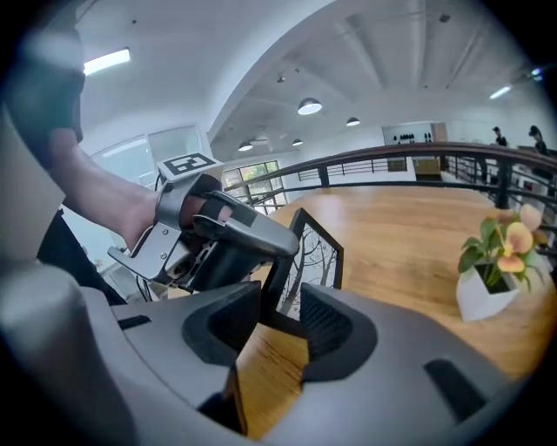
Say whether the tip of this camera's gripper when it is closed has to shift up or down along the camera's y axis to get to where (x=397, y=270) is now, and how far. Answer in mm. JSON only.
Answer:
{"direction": "down", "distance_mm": 38}

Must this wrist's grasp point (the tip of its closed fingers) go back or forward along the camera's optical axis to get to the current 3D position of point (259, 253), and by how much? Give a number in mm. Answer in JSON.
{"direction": "forward", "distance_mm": 22}

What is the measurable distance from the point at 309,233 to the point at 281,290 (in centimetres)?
7.9

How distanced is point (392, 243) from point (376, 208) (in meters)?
0.216

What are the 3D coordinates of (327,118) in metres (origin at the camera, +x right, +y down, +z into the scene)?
(1.897, -3.923, 4.161)

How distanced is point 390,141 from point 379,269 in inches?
249.35

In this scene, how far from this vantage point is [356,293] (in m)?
0.174

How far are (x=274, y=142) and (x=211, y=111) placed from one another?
12.046ft

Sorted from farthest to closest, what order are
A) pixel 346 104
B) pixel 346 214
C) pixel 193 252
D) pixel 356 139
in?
pixel 356 139
pixel 346 104
pixel 346 214
pixel 193 252

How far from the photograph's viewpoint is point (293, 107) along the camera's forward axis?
3.458 meters

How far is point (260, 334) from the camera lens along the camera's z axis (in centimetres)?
15.5

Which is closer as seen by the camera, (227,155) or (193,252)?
(193,252)

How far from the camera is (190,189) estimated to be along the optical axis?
0.350 feet

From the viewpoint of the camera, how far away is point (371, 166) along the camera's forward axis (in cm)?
454.2

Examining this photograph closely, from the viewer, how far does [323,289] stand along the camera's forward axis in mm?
87

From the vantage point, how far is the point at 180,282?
0.367 ft

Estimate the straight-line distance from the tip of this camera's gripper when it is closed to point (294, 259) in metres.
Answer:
0.037

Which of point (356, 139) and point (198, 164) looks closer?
point (198, 164)

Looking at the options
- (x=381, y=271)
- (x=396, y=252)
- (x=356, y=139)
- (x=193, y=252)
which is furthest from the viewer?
(x=356, y=139)

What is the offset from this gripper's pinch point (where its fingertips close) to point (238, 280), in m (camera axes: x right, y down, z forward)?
(-0.036, 0.011, 0.022)

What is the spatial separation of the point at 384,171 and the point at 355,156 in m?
5.273

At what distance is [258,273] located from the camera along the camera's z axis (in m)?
0.283

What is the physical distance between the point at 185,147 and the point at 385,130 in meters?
6.567

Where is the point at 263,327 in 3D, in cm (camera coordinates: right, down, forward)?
(-2.3, 16.4, 16.4)

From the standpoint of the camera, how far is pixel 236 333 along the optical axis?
72 mm

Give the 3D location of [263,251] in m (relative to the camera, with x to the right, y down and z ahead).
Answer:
(-0.015, 0.031, 0.125)

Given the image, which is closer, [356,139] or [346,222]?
[346,222]
